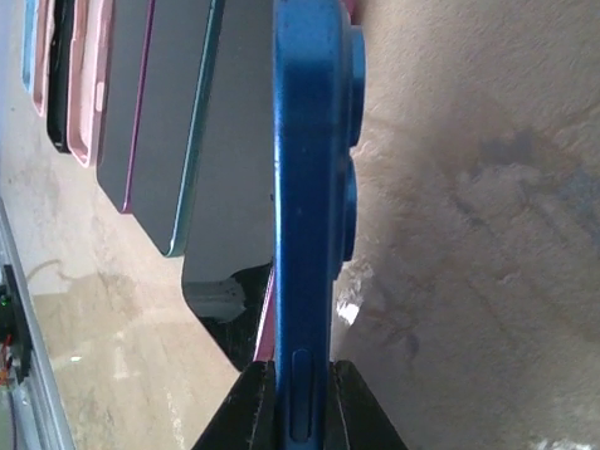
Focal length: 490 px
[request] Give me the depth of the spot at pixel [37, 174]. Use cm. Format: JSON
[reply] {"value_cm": 55.7}
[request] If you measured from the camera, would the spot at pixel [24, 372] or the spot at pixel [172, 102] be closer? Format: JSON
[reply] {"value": "spot at pixel [172, 102]"}
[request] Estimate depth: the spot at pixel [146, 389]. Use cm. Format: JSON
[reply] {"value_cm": 29.0}
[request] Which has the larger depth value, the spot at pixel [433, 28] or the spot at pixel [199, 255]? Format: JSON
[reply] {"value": "spot at pixel [199, 255]"}
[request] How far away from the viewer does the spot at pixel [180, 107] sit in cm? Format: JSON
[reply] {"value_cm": 22.7}
